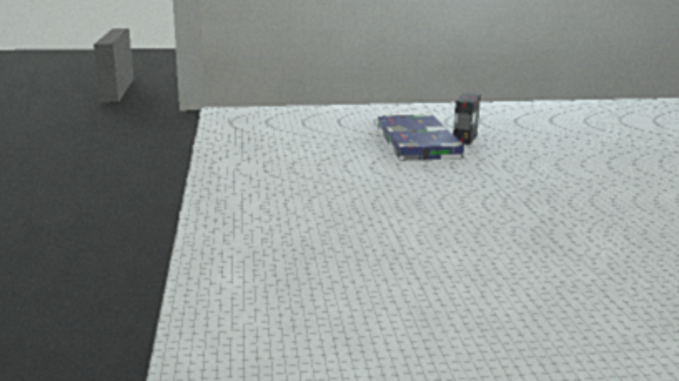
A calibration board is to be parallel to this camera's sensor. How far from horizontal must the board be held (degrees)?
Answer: about 69°
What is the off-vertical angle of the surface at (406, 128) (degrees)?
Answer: about 90°
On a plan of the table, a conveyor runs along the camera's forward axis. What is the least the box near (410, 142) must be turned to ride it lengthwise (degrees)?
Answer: about 8°
